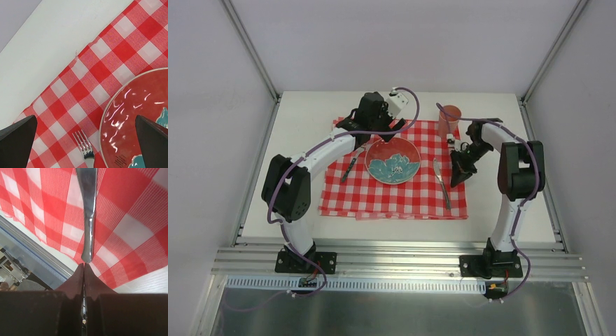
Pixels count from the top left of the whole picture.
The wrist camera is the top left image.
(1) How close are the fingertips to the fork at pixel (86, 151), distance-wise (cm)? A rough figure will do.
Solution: 18 cm.
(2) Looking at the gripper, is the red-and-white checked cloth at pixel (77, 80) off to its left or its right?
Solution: Left.
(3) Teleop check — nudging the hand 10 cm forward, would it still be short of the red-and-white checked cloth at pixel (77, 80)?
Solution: Yes.
